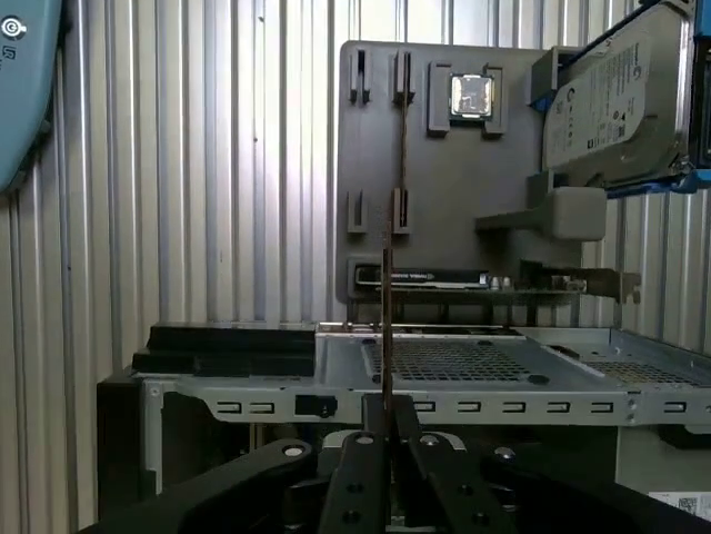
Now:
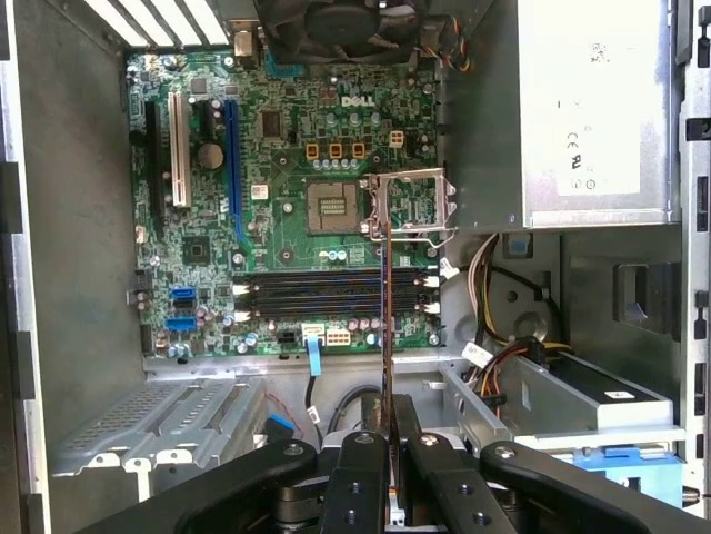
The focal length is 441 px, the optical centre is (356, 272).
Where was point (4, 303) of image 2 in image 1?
out of view
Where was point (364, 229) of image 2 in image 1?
hidden
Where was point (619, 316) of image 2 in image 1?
out of view
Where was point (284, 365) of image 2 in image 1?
out of view
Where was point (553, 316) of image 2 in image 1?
out of view
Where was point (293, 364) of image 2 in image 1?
out of view
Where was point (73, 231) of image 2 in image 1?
out of view
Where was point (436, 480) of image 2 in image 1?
on the gripper
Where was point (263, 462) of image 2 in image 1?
on the gripper
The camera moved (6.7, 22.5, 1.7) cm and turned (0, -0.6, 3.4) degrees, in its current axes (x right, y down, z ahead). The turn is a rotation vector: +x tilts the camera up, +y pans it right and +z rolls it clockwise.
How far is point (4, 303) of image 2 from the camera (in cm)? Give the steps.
Same point in image 1: out of view, so can't triangulate
Estimated depth ≈ 19.7 cm
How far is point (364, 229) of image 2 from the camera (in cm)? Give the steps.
Same point in image 1: hidden, so can't triangulate
Estimated depth ≈ 35.6 cm
